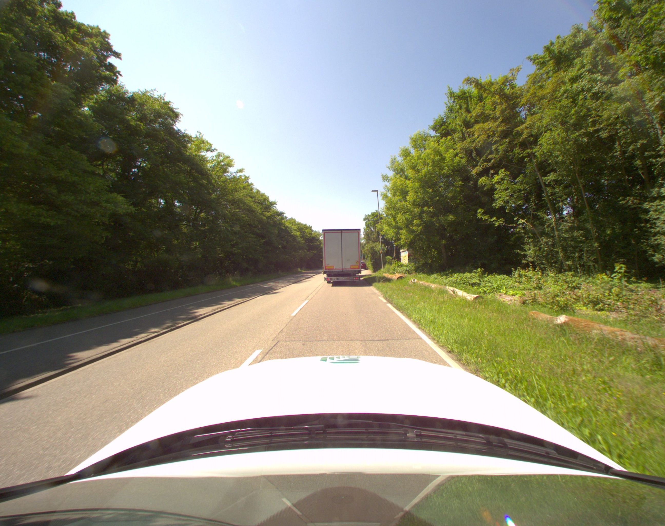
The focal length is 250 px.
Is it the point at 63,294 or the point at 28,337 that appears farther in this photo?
the point at 63,294

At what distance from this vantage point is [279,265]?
47749 millimetres

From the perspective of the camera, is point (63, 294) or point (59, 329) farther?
point (63, 294)

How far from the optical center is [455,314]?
5792mm

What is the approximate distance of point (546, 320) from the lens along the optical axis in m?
4.95

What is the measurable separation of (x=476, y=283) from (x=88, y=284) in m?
22.1

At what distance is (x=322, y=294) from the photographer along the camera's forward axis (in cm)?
1216

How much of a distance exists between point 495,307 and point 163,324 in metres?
9.56

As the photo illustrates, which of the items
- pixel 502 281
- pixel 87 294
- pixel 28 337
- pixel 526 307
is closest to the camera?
pixel 526 307

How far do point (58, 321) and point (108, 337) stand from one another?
3.79m

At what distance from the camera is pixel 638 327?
4.39 meters

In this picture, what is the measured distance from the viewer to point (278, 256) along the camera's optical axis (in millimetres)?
46095

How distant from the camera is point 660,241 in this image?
302 inches

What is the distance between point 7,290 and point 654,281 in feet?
90.3

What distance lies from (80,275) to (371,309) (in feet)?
58.8

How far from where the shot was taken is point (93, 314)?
924cm

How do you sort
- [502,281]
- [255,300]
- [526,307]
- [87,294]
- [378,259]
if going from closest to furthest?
[526,307], [502,281], [255,300], [87,294], [378,259]

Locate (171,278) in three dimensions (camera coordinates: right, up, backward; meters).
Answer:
(-13.81, -1.36, -20.77)

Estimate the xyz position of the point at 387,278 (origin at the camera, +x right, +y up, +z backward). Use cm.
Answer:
(357, -117, -1758)

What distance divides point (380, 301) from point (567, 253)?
9.97 m

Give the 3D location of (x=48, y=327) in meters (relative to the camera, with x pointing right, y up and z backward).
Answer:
(-8.92, -2.01, -7.69)

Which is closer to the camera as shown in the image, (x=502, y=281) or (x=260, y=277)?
(x=502, y=281)

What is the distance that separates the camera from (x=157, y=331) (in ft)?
22.1
